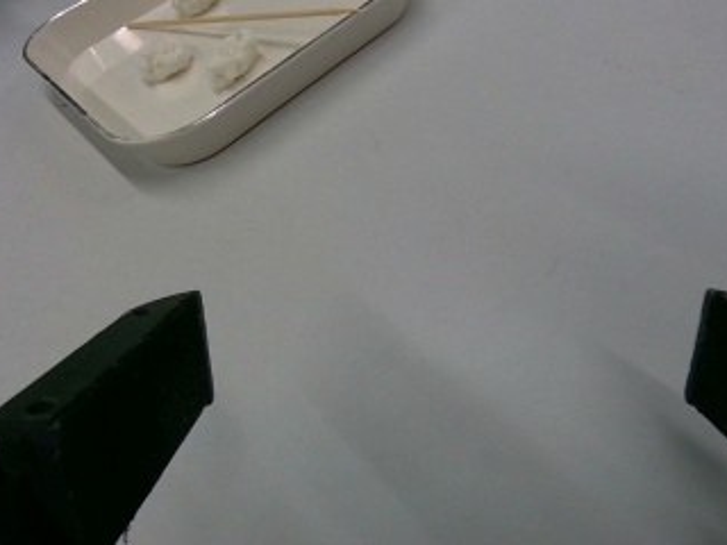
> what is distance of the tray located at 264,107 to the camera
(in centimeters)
around 18.9 cm
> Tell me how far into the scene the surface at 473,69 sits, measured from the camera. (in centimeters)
around 18.3 cm
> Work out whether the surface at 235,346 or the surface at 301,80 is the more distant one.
the surface at 301,80
